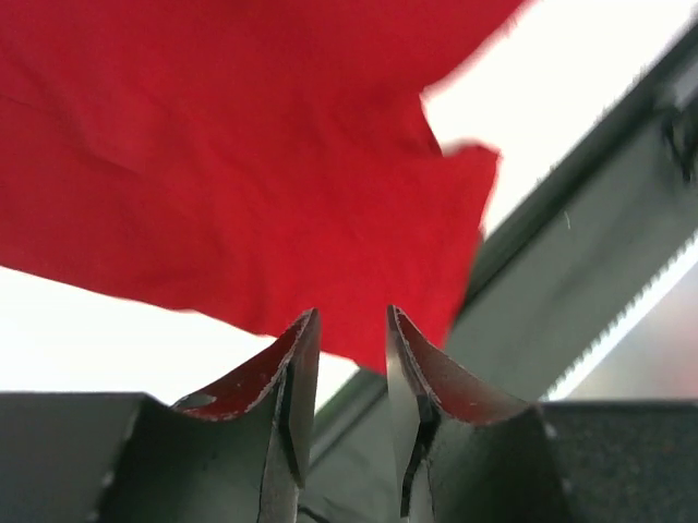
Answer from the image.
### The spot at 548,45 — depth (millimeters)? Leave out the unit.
308

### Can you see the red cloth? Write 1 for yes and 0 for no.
1

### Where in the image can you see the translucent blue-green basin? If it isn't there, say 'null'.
null

